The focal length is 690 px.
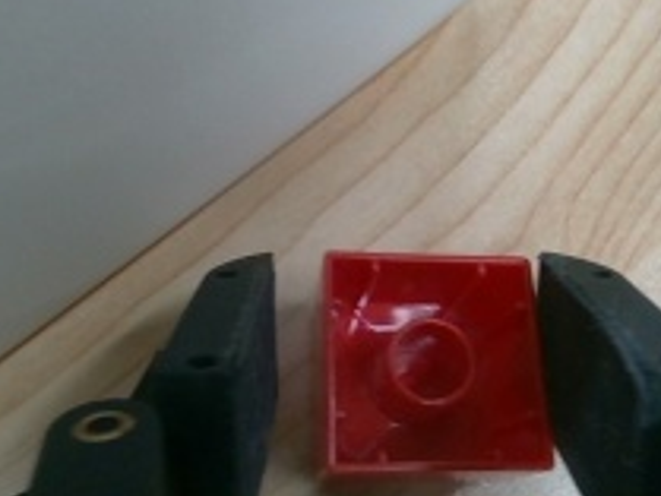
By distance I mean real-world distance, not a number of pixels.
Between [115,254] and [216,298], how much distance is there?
2.6 cm

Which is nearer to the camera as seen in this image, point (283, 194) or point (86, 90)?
point (86, 90)

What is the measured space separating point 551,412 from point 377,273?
0.029 metres

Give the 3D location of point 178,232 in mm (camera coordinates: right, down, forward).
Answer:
(-27, -3, 125)

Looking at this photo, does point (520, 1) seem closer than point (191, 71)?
No

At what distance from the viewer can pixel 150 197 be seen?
0.099 meters

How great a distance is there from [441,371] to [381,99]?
7.1cm

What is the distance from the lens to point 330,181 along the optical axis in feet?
0.433

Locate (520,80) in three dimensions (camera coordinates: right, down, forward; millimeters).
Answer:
(40, -35, 146)

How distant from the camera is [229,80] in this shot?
90 millimetres

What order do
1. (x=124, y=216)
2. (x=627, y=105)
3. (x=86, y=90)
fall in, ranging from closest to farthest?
(x=86, y=90), (x=124, y=216), (x=627, y=105)

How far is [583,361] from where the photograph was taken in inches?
3.17

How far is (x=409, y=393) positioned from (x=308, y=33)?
0.050 m

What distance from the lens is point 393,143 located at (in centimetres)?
13.7

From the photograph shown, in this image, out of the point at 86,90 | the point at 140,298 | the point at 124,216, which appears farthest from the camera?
the point at 140,298

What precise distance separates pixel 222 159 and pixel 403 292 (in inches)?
1.42

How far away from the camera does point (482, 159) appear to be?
137 mm

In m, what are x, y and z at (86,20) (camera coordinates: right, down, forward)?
(-0.022, -0.020, 0.062)

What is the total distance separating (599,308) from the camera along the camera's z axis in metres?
0.080

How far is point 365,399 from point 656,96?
0.104 meters

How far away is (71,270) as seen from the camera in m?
0.097

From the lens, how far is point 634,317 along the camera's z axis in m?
0.078
